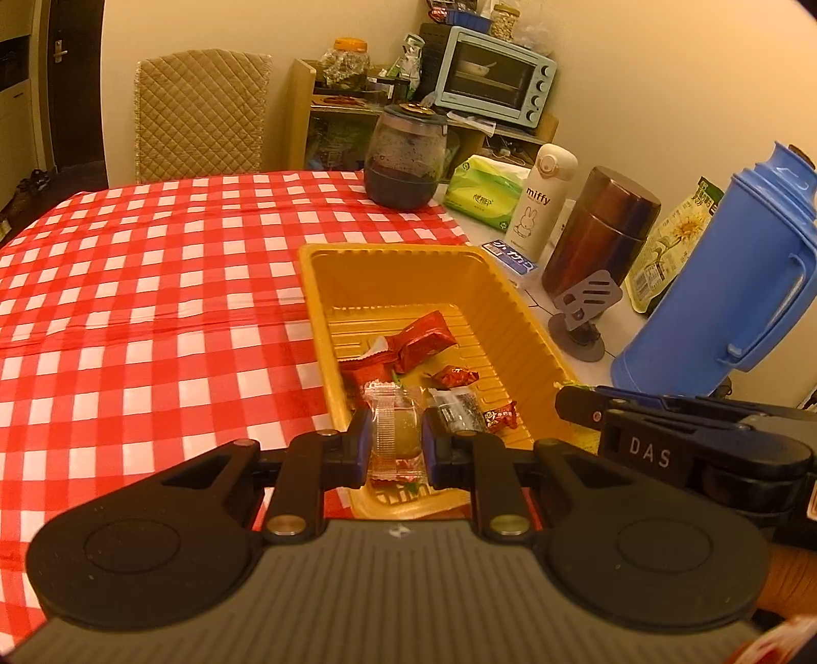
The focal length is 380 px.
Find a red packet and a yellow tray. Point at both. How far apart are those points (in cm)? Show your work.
Red packet: at (427, 335), depth ≈ 34.8 cm
Yellow tray: at (364, 291), depth ≈ 40.2 cm
Offset in the image plane ≈ 7.6 cm
Depth offset = 40.2 - 34.8 = 5.4 cm
Total distance = √(offset in the image plane² + depth offset²) = √(7.6² + 5.4²) = 9.3 cm
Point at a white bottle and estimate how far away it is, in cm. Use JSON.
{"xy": [543, 196], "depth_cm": 50.4}
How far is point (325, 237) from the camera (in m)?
0.499
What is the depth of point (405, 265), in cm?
40.3
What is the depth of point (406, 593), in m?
0.044
